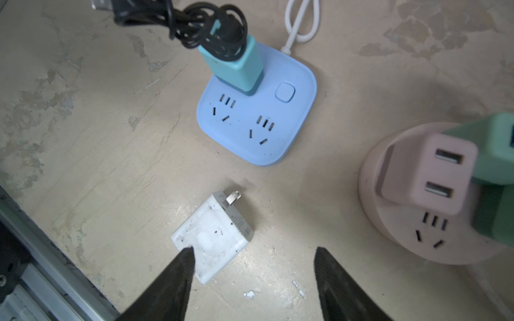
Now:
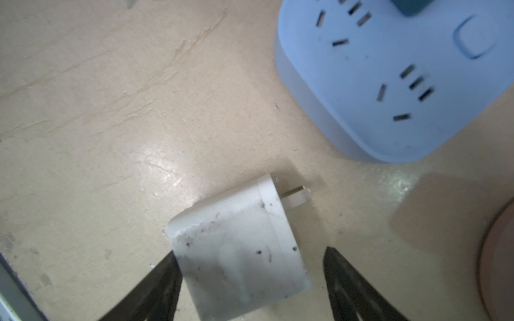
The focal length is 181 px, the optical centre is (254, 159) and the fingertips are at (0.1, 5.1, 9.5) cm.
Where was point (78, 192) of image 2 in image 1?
[128, 236]
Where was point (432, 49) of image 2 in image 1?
[267, 105]
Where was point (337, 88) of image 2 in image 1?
[230, 139]
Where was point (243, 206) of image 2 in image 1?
[202, 211]
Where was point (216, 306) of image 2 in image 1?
[204, 268]
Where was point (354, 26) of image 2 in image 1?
[229, 108]
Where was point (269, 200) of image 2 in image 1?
[212, 203]
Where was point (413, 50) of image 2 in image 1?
[258, 109]
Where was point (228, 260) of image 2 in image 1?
[203, 241]
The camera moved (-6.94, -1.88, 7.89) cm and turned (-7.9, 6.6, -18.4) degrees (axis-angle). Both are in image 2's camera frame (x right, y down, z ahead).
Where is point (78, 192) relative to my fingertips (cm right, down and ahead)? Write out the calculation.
In image 1: (128, 236)
Lens distortion: small, but non-square pixels can throw off triangulation
Estimated depth: about 12.1 cm
Right of the camera = (x - centre x) * depth / focal length = (78 - 254) * 12.1 / 181 = -11.8 cm
Down from the camera = (y - centre y) * depth / focal length = (192 - 159) * 12.1 / 181 = 2.2 cm
From the fingertips = (right, down, depth) - fingertips = (-11.8, 2.2, 12.1) - (0.1, 5.1, 9.5) = (-11.9, -2.9, 2.6) cm
Between the fingers? no
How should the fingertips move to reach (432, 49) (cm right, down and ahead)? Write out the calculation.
In image 1: (267, 105)
Lens distortion: small
With the camera's turn undone = (267, 105) rotated by (7.9, -6.6, 18.4) degrees = (268, 81)
Shift in x = 268 - 432 = -164 px
Pixels from centre = 268 - 254 = 14 px
Depth = (focal length * move right - pixels from centre * move ahead) / shift = (181 * (-6.94) - 14 * 7.89) / (-164) = (-1256.14 - 110.46) / (-164) = -1366.6 / (-164) = 8.3 cm
Right of the camera: about 8.3 cm
Down from the camera: about -4.7 cm
From the fingertips = (right, down, depth) - fingertips = (8.3, -4.7, 8.3) - (0.1, 5.1, 9.5) = (8.2, -9.8, -1.2) cm
Between the fingers? no
